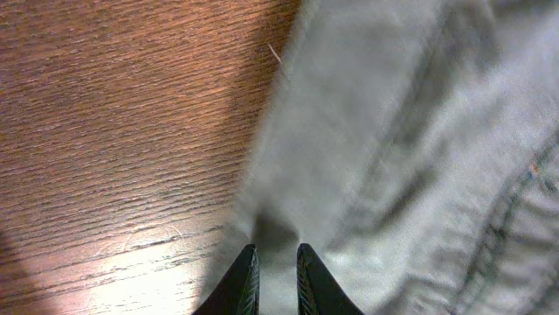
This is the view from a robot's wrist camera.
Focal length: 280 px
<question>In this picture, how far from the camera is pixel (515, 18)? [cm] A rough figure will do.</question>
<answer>9 cm.</answer>
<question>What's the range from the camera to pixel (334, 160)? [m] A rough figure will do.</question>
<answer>0.10 m.</answer>
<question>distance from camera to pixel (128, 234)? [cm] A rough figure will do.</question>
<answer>11 cm.</answer>
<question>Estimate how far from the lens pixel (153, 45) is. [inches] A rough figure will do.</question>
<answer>4 in.</answer>
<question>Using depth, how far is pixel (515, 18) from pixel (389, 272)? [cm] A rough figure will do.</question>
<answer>10 cm.</answer>
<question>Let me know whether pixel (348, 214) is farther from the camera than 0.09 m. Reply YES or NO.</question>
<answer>YES.</answer>
